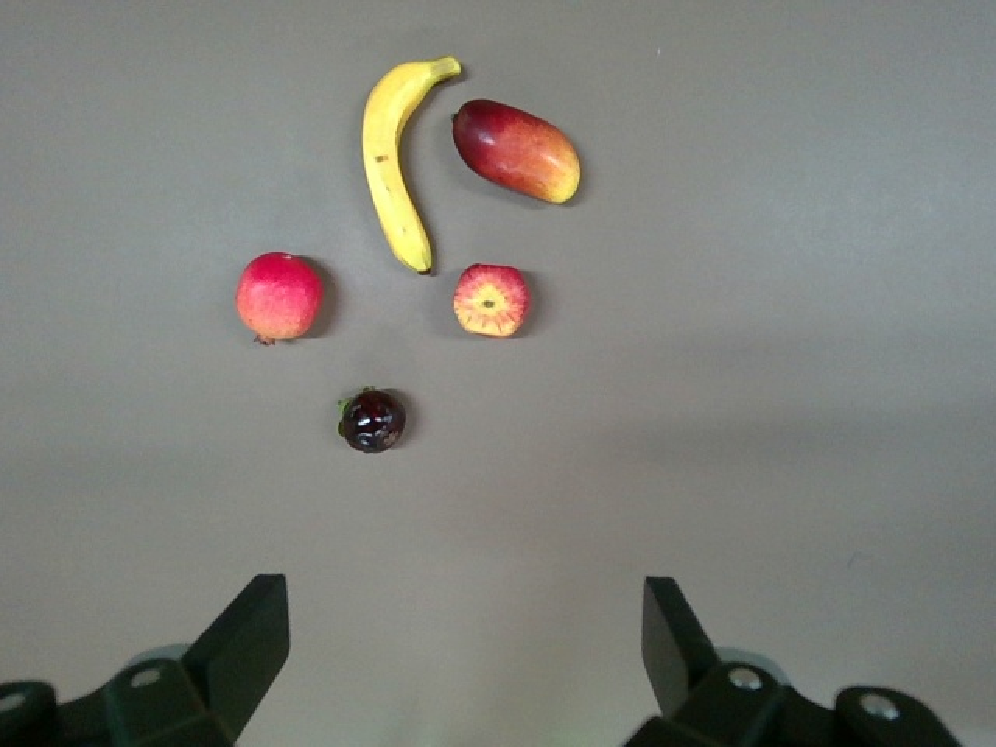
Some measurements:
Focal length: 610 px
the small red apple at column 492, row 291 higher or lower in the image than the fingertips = higher
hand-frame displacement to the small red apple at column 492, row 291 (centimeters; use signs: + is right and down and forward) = 0.1, -10.7, 36.6
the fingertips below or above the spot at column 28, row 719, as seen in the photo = above
